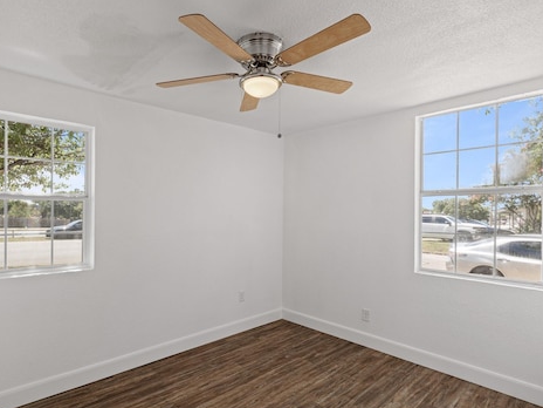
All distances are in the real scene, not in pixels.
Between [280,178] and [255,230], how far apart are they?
0.84m

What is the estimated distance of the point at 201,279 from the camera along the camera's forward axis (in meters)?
3.73

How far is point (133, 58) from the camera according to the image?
7.58 ft

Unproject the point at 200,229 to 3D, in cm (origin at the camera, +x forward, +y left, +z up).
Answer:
(374, 81, -29)

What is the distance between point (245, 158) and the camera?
4.26m

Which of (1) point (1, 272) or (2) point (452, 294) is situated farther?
(2) point (452, 294)

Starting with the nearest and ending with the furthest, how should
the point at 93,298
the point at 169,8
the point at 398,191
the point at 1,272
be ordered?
1. the point at 169,8
2. the point at 1,272
3. the point at 93,298
4. the point at 398,191

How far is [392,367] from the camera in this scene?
131 inches

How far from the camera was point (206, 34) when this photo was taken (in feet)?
5.22

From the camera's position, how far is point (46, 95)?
2.65 meters

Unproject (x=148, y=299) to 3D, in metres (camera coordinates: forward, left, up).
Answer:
(3.25, 1.24, -0.96)

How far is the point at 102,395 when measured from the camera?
2.60 metres

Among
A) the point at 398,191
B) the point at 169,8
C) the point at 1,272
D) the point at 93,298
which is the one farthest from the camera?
the point at 398,191

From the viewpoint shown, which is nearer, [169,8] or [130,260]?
[169,8]

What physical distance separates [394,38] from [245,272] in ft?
9.73

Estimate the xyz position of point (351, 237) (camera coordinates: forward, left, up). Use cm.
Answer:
(402, -92, -40)

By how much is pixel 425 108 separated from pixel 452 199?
93 centimetres

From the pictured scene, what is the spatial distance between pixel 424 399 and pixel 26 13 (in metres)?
3.79

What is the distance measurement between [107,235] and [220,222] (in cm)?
133

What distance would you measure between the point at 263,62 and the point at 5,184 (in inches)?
85.5

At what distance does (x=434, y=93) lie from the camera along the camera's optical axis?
317cm

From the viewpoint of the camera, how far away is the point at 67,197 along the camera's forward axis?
2.80 meters

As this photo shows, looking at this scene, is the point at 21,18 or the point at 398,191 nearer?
the point at 21,18
